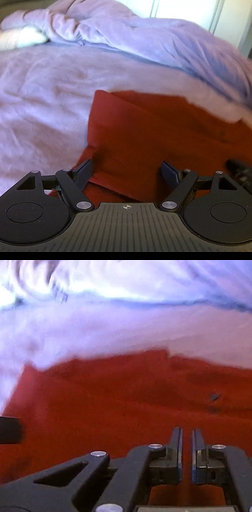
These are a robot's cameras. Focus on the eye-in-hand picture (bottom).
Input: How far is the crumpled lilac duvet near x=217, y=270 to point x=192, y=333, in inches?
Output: Approx. 6.7 in
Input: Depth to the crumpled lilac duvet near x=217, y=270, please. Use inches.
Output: Approx. 17.3 in
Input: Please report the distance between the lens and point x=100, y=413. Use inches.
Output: Approx. 9.3 in
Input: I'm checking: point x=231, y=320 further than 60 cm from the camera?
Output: No
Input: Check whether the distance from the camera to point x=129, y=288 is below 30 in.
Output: Yes
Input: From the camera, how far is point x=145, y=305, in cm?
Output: Approx. 51.8 cm
